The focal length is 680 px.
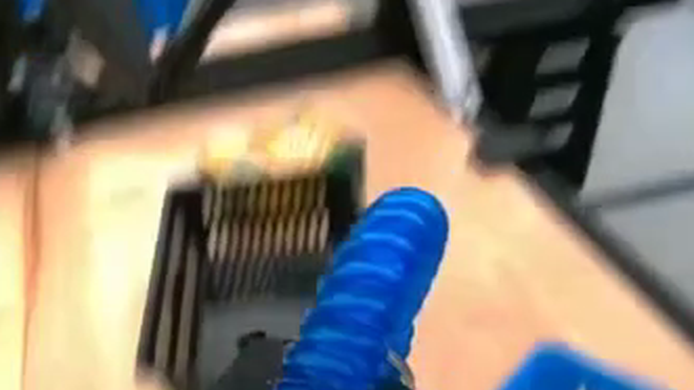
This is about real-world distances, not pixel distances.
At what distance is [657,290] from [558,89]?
0.357 meters

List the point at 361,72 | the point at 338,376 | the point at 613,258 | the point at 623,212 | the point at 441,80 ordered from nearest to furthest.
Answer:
the point at 338,376, the point at 613,258, the point at 441,80, the point at 361,72, the point at 623,212

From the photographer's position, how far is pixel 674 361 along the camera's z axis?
35.0 cm

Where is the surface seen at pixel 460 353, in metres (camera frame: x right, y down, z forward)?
(0.057, 0.082, 0.357)

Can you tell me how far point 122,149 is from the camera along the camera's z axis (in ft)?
1.791

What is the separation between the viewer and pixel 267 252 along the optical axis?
1.386 ft

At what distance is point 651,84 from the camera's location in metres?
2.480

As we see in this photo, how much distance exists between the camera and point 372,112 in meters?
0.579

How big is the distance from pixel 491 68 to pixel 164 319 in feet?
1.497

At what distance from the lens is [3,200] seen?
49.0 cm

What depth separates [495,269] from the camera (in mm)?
411

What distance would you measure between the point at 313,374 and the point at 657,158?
221.8 centimetres

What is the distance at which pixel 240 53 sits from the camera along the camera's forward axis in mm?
656

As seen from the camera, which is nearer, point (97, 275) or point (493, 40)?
point (97, 275)

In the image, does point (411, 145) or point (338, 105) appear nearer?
point (411, 145)

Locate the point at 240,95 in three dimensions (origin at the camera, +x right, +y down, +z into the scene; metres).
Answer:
(-0.097, -0.088, 0.609)

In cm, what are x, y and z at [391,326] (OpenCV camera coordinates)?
(0.5, 1.5, 7.6)

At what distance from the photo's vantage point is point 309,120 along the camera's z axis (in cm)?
51.4

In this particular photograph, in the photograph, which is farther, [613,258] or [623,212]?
[623,212]

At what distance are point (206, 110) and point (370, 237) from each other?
53.6 cm

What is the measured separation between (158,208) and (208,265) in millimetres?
84

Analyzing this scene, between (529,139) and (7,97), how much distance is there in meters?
0.415

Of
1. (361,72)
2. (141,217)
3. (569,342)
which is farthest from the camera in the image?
(361,72)
